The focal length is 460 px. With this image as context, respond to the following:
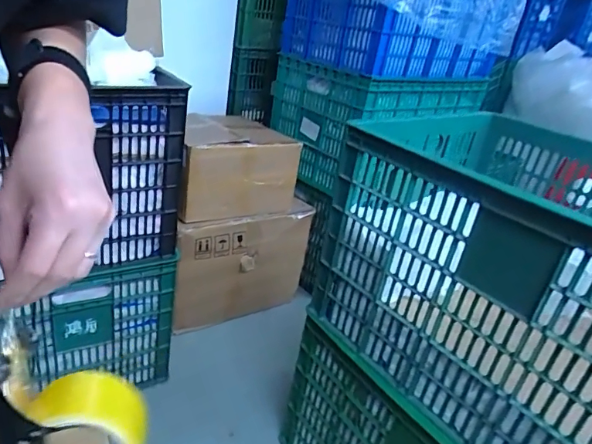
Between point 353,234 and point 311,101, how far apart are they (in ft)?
2.629

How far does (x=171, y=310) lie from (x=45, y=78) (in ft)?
2.827

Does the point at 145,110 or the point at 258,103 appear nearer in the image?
the point at 145,110

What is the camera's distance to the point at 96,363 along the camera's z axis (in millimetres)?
1065

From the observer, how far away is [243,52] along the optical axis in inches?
64.50

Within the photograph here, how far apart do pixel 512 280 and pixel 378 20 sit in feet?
2.876

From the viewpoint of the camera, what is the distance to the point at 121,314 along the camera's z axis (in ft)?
3.483

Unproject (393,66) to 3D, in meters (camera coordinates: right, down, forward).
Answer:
(0.275, -0.455, 1.392)

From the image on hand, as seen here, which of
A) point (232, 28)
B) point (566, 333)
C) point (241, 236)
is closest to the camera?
point (566, 333)

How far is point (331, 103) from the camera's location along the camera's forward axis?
146.6 centimetres

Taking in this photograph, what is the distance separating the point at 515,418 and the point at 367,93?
93.3cm

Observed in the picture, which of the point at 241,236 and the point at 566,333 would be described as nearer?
the point at 566,333

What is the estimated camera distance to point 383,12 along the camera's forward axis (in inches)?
49.22

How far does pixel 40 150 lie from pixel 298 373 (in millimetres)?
858

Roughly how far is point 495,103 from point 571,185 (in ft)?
5.578

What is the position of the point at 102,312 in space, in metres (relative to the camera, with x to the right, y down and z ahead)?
(-0.455, 0.212, 1.026)

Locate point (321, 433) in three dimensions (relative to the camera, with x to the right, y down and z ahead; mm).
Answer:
(50, 460, 1020)

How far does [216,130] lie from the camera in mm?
1476

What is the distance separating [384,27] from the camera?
1.286m

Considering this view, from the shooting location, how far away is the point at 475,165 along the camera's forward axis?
1.068m

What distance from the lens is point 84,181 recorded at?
0.307 m

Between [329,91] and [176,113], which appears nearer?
[176,113]

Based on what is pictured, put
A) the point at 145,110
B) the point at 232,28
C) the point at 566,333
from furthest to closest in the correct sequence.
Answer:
the point at 232,28
the point at 145,110
the point at 566,333
